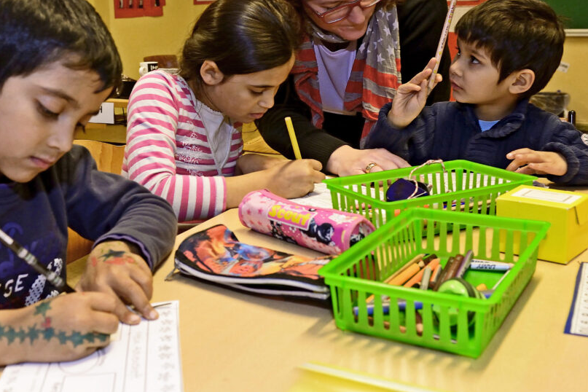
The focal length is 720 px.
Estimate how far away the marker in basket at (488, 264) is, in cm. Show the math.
Opposite edges: (469, 263), (511, 268)
True size ~ 5.6 cm
Apparent size = sqrt((511 - 469)**2 + (268 - 263)**2) = 42 px
Distance from the camera = focal length * true size / apparent size = 720 * 5.6 / 42 = 96.0 cm
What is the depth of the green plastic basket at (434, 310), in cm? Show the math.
Opposite edges: (320, 271), (534, 271)
True size ~ 25.0 cm
Apparent size = 534 - 320 = 214 px
Distance from the camera = focal length * true size / apparent size = 720 * 25.0 / 214 = 84.1 cm
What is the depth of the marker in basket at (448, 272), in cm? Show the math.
Opposite edges: (462, 254), (436, 290)
True size ~ 5.6 cm
Apparent size = sqrt((462 - 436)**2 + (290 - 254)**2) = 44 px
Distance from the camera = focal length * true size / apparent size = 720 * 5.6 / 44 = 91.6 cm
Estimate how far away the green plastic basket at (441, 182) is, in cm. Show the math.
Opposite edges: (332, 202), (534, 178)
True size ~ 35.5 cm
Apparent size = sqrt((534 - 332)**2 + (202 - 178)**2) = 203 px
Distance from the camera = focal length * true size / apparent size = 720 * 35.5 / 203 = 125.9 cm
